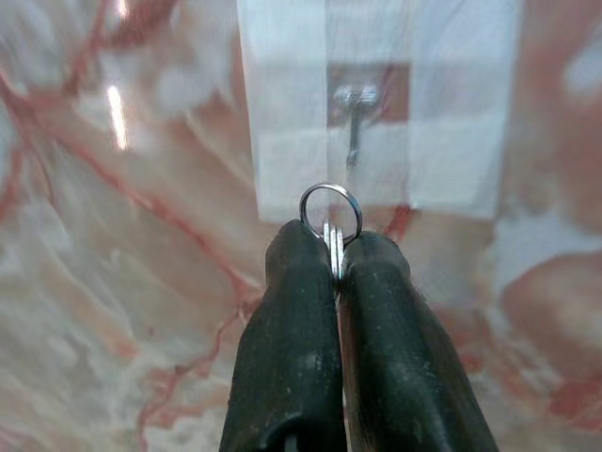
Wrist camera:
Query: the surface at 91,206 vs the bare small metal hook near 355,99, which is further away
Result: The surface at 91,206 sits farther back.
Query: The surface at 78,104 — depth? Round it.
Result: Its depth is about 0.18 metres.
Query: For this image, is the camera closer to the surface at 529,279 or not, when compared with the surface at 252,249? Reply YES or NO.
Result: YES
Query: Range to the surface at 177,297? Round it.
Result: About 0.23 metres.
